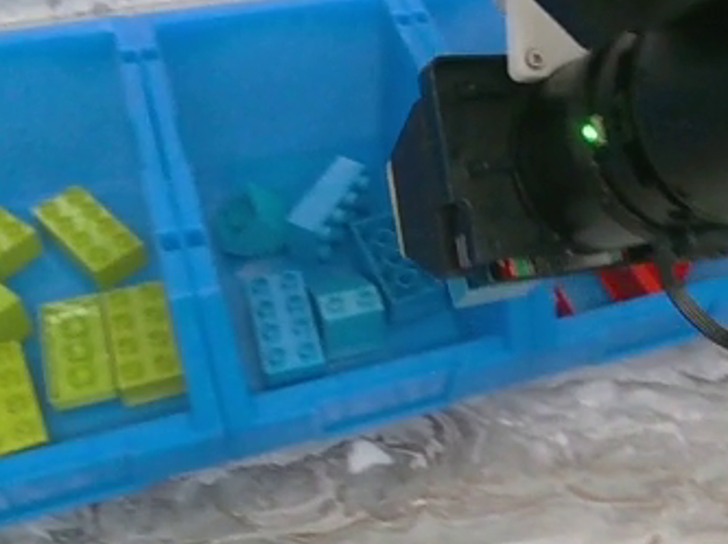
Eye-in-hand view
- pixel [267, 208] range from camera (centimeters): 51
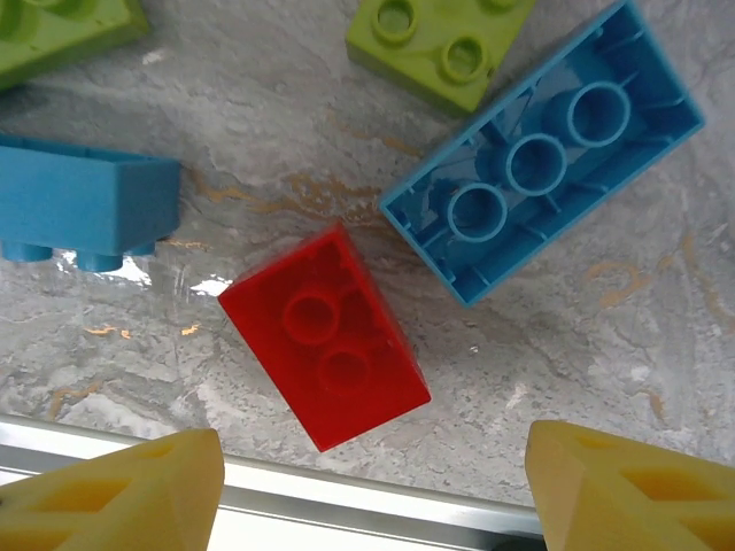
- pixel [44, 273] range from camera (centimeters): 12
